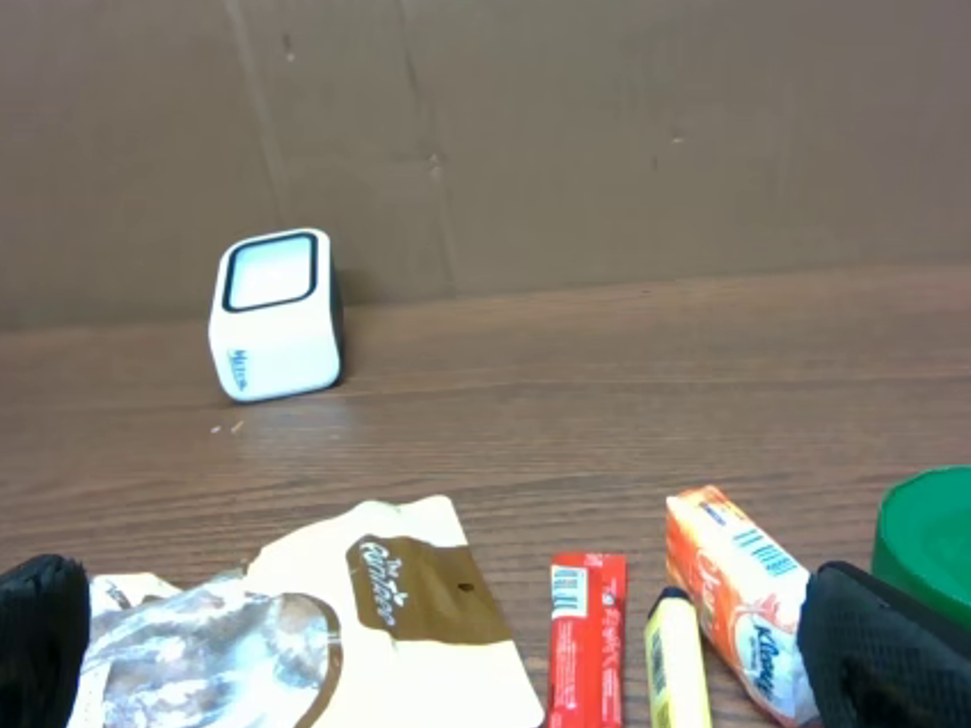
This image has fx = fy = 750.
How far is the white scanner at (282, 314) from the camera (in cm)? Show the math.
Real span: about 9.4 cm
Edges: (208, 325), (337, 306)
Apparent span = sqrt((337 - 208)^2 + (325 - 306)^2) = 130 px
Depth = focal length * real span / apparent span = 750 * 9.4 / 130 = 54.2 cm
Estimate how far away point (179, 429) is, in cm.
53.1
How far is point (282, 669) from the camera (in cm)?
29.0
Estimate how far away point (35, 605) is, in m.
0.084
